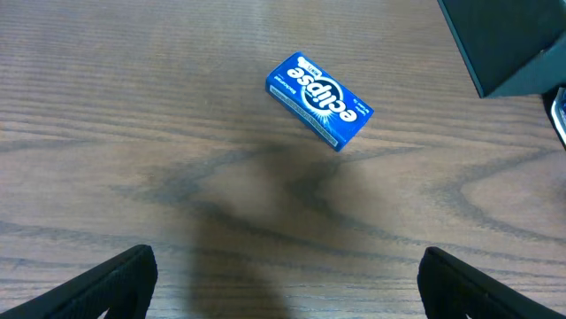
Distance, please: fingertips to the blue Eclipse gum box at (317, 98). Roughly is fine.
approx 0.14 meters
